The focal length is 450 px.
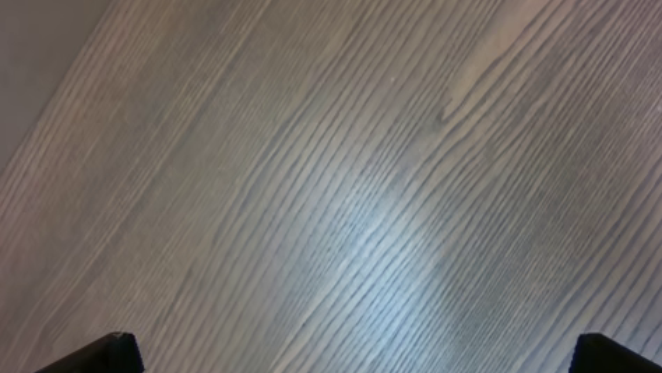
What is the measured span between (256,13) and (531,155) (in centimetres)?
29.4

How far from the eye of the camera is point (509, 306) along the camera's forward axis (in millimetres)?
360

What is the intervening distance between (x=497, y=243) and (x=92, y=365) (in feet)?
1.112

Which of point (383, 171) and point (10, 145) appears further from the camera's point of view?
point (10, 145)

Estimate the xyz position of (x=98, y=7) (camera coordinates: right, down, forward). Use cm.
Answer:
(-25.0, -19.3, 49.8)

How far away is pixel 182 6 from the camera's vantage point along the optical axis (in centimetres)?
47.9

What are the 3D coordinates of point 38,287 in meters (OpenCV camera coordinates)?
(-0.307, 0.106, 0.483)

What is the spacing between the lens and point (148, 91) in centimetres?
47.7

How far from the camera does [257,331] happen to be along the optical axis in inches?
16.29

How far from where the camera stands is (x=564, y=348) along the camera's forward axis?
13.60 inches

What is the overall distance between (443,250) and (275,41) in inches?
10.02

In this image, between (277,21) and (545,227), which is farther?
(277,21)

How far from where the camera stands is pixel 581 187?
0.357 metres

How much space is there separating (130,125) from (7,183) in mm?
165

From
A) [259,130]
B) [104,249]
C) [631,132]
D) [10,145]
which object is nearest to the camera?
[631,132]

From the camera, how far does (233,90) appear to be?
0.451 metres

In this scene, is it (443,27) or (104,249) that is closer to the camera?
(443,27)

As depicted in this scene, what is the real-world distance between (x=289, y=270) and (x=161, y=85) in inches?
9.21

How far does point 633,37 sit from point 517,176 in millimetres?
147

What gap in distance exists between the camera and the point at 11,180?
51.0 centimetres

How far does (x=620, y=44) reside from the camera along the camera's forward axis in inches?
14.27

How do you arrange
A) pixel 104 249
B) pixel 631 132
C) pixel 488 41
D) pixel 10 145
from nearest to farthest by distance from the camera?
pixel 631 132 → pixel 488 41 → pixel 104 249 → pixel 10 145

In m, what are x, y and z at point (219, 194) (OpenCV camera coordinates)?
(-0.106, 0.008, 0.441)
